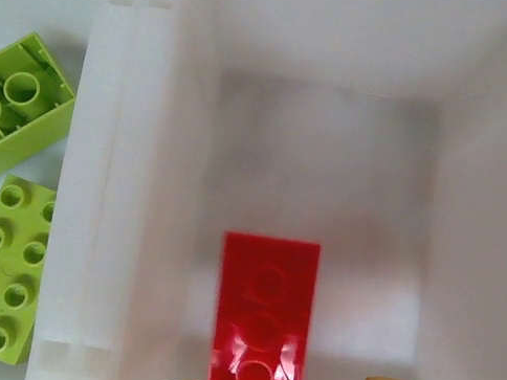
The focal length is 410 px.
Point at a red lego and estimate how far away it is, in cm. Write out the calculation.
Pixel: (268, 275)
Edges: (216, 324), (305, 337)
Span in the image = √((305 - 216)² + (337 - 324)²) = 90 px
Actual span ≈ 2.5 cm
Distance = focal length · actual span / span in the image = 410 · 2.5 / 90 = 11.4 cm
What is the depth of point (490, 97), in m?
0.140
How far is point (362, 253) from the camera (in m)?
0.174
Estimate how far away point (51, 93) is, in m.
0.157
